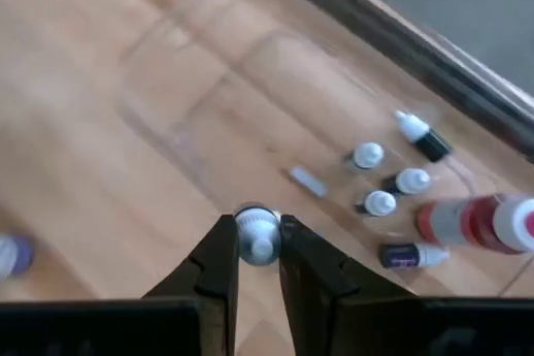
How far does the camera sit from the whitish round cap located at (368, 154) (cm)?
24.0cm.
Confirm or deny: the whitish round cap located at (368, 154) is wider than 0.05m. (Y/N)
N.
